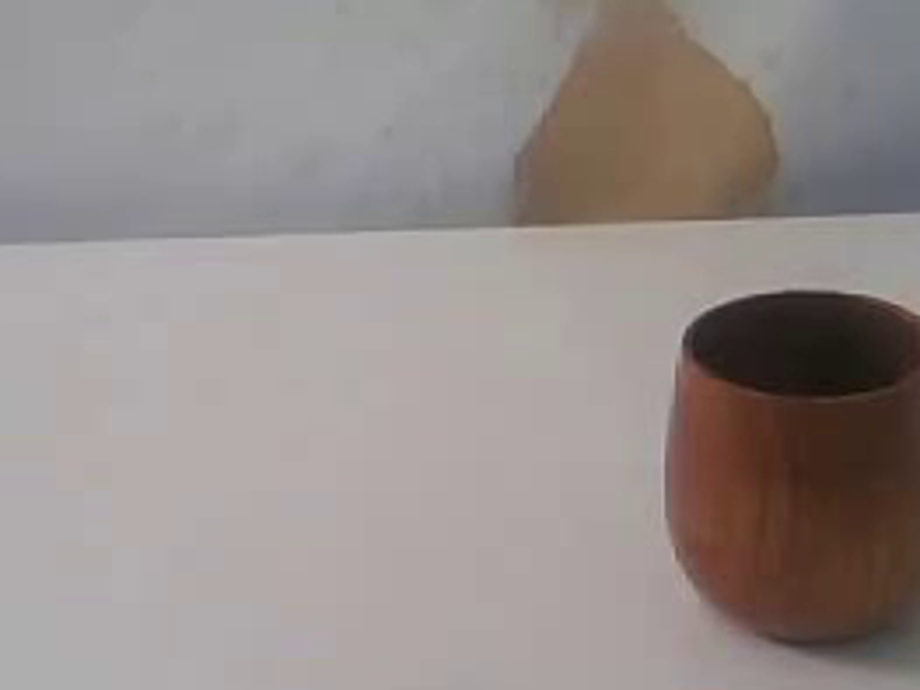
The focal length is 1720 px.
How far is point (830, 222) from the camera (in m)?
0.727
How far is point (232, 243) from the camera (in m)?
0.759
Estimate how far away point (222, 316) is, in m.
0.686
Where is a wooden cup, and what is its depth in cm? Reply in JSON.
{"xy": [806, 453], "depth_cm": 41.8}
